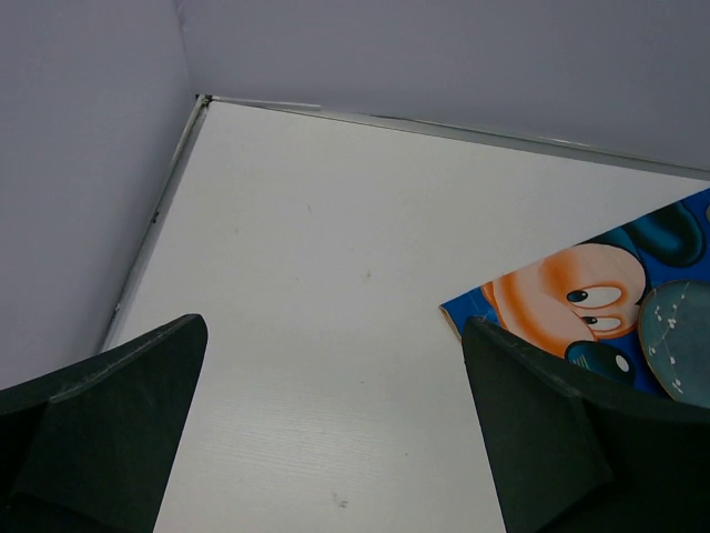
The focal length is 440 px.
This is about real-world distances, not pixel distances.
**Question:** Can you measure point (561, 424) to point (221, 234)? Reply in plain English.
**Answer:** 0.554 metres or so.

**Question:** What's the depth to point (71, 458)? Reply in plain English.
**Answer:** Roughly 0.078 metres from the viewpoint.

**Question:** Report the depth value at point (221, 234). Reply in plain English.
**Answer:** It's roughly 0.585 metres from the lens.

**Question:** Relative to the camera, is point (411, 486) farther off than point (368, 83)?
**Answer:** no

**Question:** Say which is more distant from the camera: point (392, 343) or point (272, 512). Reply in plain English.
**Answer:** Point (392, 343) is further.

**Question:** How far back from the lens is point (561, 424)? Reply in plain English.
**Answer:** About 0.080 metres.

